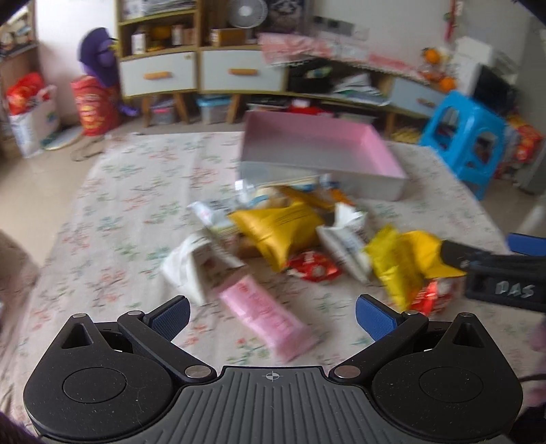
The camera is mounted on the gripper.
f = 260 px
Camera-to-pixel [202, 78] range?
A. 43.6 centimeters
B. 95.8 centimeters
Answer: B. 95.8 centimeters
Camera-to-pixel [423, 49] range?
A. 101.9 centimeters
B. 174.3 centimeters
C. 59.5 centimeters
Answer: A. 101.9 centimeters
Camera-to-pixel [294, 184] range?
A. 31.8 centimeters
B. 16.6 centimeters
C. 61.1 centimeters
D. 8.6 centimeters
Answer: A. 31.8 centimeters
Camera-to-pixel [333, 269] range?
A. 24.7 centimeters
B. 11.6 centimeters
C. 5.5 centimeters
D. 2.6 centimeters
Answer: A. 24.7 centimeters
Camera-to-pixel [415, 99] range?
A. 610.5 centimeters
B. 189.8 centimeters
C. 340.4 centimeters
D. 105.9 centimeters
Answer: D. 105.9 centimeters
Camera-to-pixel [97, 125] range?
A. 202.7 centimeters
B. 53.9 centimeters
C. 27.8 centimeters
D. 104.6 centimeters
Answer: D. 104.6 centimeters
